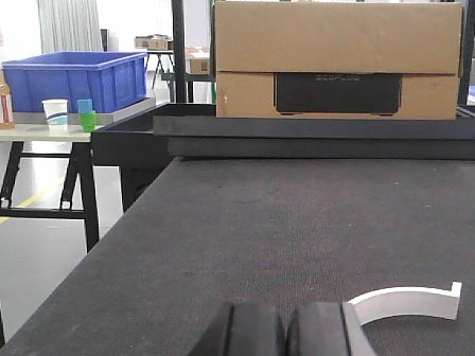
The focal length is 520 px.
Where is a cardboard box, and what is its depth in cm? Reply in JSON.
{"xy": [337, 58], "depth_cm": 99.4}
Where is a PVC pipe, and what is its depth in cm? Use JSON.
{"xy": [407, 303], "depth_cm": 46.1}
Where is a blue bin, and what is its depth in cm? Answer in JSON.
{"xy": [71, 77], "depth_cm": 158.5}
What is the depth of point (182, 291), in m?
0.508
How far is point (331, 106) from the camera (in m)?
1.017
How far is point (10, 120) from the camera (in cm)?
152.6
